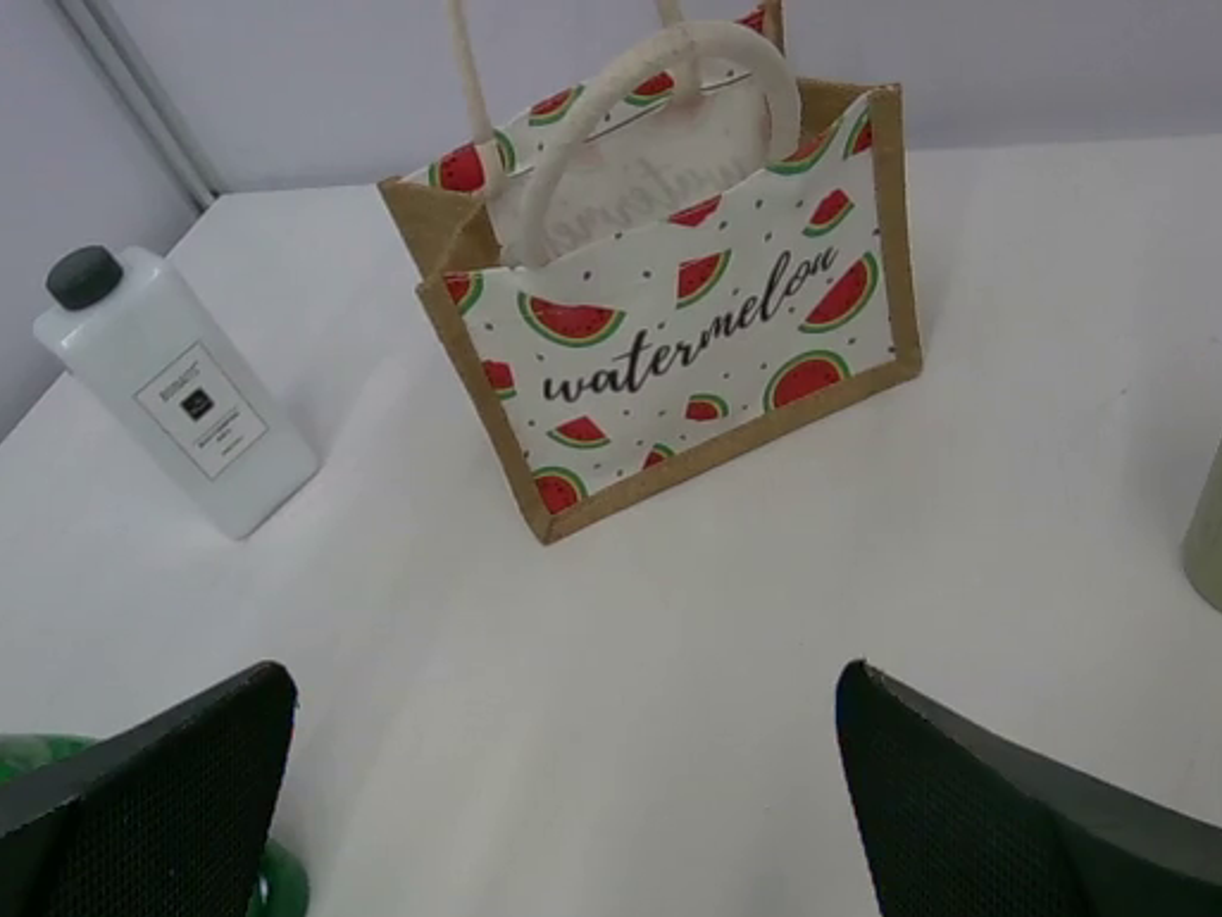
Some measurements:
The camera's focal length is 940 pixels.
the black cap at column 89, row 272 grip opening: 3.4 centimeters
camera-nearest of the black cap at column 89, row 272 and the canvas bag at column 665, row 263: the canvas bag
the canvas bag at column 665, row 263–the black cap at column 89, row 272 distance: 28.5 centimeters
